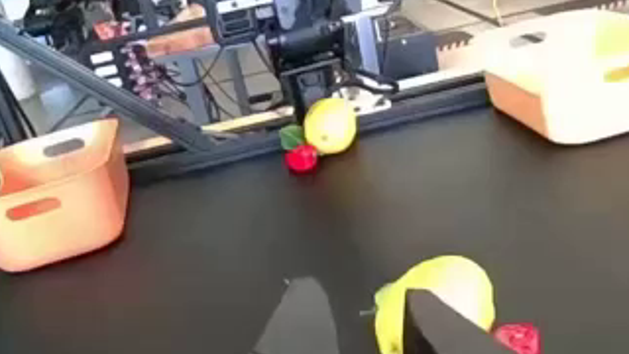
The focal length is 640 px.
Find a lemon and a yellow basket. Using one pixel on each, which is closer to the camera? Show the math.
Lemon: at (331, 124), depth ≈ 67.6 cm
Yellow basket: at (584, 85), depth ≈ 54.8 cm
Comparison: 54.8 < 67.6
Closer: yellow basket
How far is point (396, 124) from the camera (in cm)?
74.4
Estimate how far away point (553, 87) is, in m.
0.557
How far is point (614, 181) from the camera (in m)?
0.502
